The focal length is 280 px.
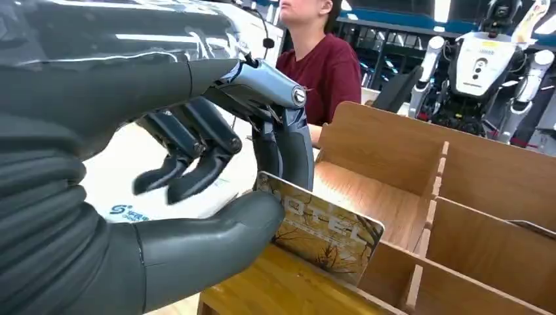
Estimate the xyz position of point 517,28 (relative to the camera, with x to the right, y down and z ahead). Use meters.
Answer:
(1.448, -0.805, 1.712)

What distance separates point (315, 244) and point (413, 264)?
51 millimetres

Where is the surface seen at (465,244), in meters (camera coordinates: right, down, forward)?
(0.112, 0.053, 0.171)

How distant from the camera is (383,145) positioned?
0.831ft

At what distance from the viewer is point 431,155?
0.775 ft

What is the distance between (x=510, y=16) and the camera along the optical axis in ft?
5.603

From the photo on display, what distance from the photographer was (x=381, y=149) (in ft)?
0.835

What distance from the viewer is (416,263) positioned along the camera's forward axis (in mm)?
134

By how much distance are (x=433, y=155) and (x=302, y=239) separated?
0.165 metres

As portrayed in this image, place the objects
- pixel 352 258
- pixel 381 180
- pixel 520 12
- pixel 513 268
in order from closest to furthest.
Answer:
pixel 352 258, pixel 513 268, pixel 381 180, pixel 520 12

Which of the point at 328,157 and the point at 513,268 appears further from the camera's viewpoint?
the point at 328,157

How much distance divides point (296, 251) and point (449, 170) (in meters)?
0.169

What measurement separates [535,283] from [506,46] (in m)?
2.107

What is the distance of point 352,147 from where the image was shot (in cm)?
26.7

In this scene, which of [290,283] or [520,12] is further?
[520,12]

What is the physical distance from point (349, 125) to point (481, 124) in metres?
2.207

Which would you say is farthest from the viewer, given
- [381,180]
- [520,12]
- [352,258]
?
[520,12]

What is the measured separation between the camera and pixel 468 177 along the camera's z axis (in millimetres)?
226

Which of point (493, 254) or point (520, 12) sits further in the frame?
point (520, 12)

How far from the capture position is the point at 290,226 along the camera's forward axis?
12.7 centimetres

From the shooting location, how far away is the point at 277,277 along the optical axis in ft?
0.458

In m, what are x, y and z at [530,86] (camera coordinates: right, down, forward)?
(1.548, -0.451, 1.737)
